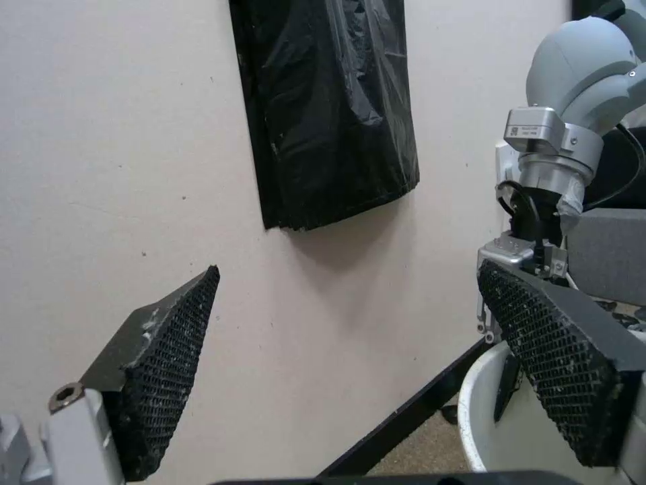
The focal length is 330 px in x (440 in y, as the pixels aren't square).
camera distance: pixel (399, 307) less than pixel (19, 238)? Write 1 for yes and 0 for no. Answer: 0
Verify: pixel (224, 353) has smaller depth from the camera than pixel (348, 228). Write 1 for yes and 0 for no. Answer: 1
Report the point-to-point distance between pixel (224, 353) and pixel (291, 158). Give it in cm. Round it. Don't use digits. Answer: twenty-four centimetres
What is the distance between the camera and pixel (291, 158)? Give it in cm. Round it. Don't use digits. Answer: forty-eight centimetres
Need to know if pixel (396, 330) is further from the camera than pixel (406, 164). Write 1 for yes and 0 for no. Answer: 1
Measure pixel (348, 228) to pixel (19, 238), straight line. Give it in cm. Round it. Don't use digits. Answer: forty-four centimetres
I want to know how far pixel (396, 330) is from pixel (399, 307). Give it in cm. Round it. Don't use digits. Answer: four centimetres
